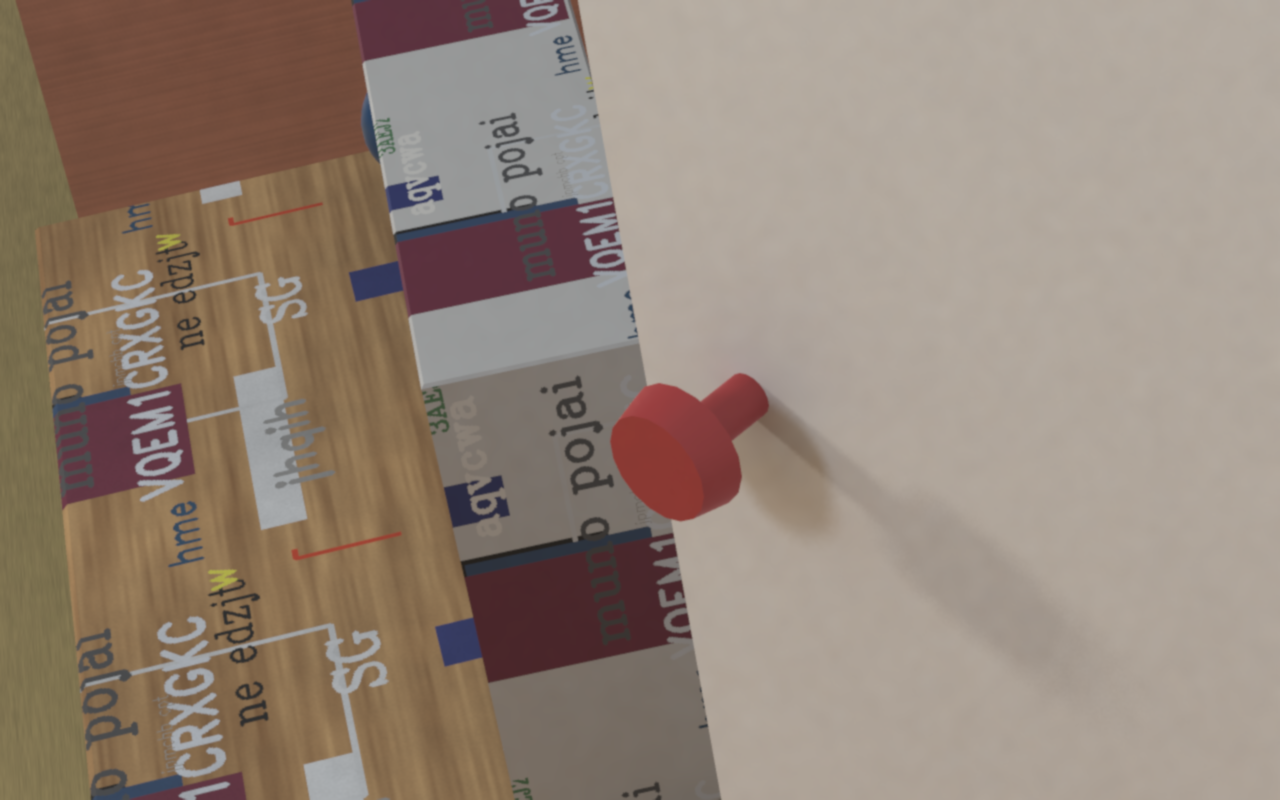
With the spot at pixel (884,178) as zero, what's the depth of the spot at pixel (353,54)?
about 36.3 inches
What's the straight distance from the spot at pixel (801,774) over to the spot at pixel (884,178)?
about 6.8 inches
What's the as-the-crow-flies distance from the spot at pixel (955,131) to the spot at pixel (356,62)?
about 38.1 inches
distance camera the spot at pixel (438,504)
about 39.9 inches
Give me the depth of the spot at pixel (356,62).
about 60.2 inches
